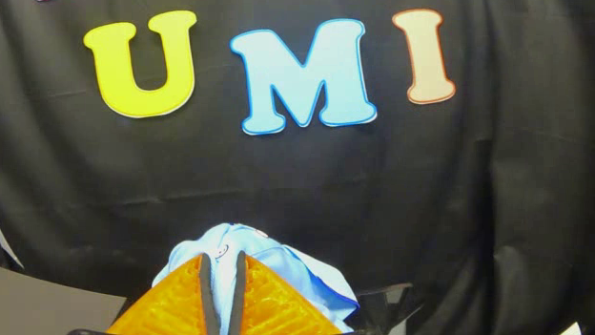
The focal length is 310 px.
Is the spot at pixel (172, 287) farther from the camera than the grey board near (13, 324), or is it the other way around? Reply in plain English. The grey board near (13, 324) is farther.
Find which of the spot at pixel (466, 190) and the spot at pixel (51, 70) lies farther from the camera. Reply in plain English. The spot at pixel (466, 190).
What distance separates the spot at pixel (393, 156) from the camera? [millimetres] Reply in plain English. 879 millimetres from the camera.
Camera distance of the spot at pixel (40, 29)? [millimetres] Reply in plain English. 577 millimetres, roughly.
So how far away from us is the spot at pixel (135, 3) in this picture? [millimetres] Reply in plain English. About 657 millimetres from the camera.
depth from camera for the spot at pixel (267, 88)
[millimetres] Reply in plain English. I'd say 786 millimetres.
